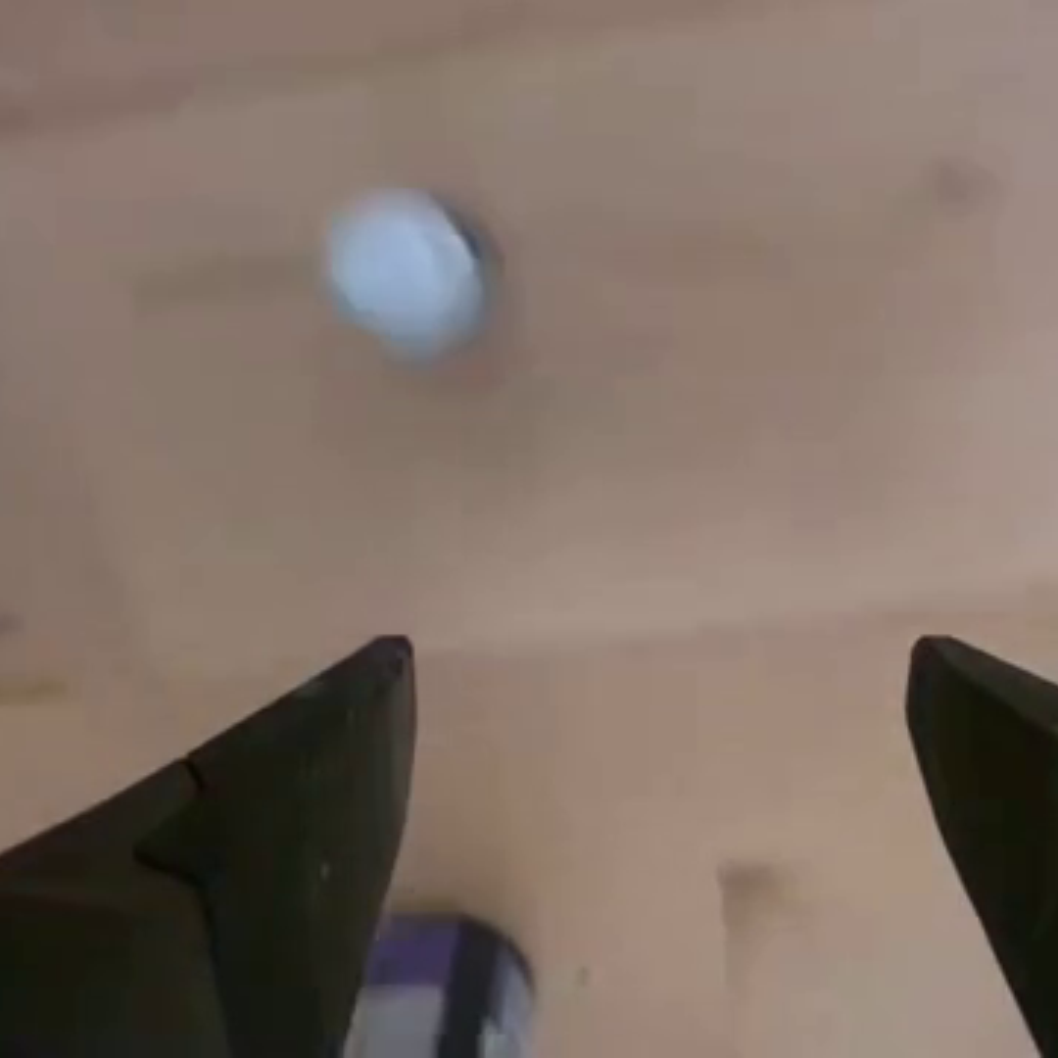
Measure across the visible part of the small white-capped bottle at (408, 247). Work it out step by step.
True size: about 2.4 cm
Edge pixels: (408, 189), (408, 357)
Size in the image = 357 - 189 = 168 px
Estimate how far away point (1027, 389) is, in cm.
14.4
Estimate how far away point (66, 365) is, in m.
0.148
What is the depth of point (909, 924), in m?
0.173
